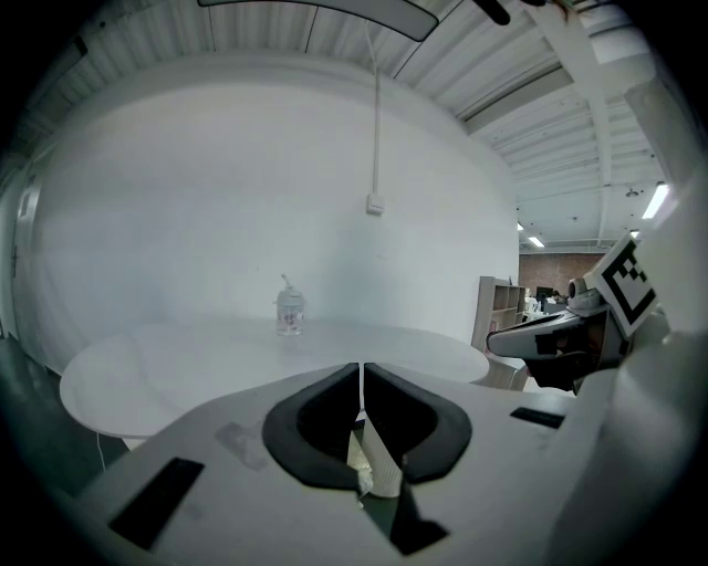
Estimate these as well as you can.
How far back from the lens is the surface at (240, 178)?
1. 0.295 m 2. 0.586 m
2. 0.586 m
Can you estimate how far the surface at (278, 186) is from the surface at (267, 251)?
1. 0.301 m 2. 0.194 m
1. 0.301 m
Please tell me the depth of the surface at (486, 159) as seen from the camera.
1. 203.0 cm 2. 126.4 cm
2. 126.4 cm
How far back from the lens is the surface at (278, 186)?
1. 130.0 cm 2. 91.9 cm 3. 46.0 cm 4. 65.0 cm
4. 65.0 cm
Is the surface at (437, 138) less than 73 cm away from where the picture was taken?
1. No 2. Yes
1. No
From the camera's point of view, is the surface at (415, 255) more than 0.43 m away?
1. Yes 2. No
1. Yes
